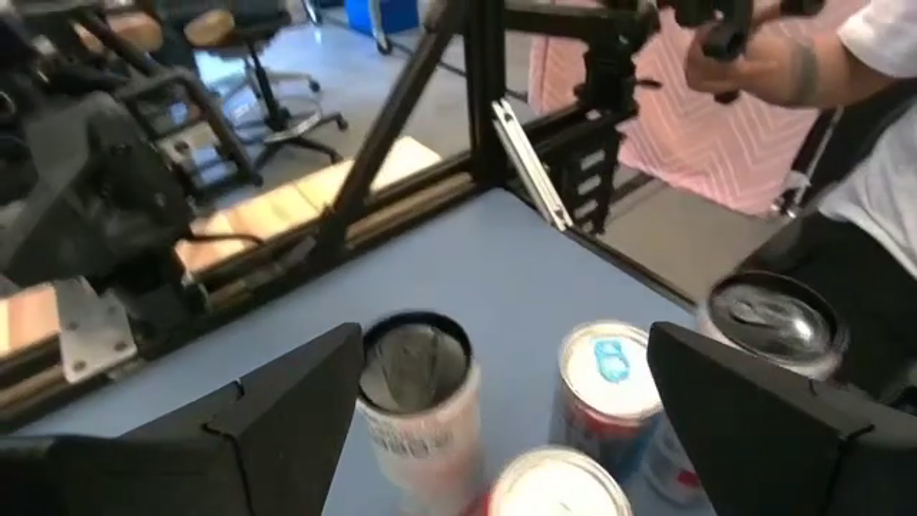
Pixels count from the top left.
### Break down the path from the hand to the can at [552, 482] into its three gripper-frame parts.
It's 2.6 centimetres right, 9.4 centimetres down and 5.1 centimetres forward.

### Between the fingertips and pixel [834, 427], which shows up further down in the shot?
In the shot, pixel [834, 427] appears further down.

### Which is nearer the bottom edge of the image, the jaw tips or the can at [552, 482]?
The can at [552, 482] is nearer the bottom of the image than the jaw tips.

